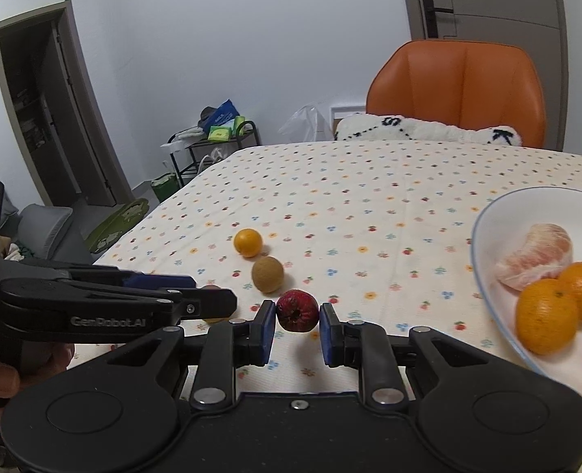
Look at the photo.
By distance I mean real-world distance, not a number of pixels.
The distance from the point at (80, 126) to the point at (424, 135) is 2.77 m.
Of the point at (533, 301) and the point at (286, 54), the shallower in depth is the point at (533, 301).
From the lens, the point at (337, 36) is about 1.35 m away.
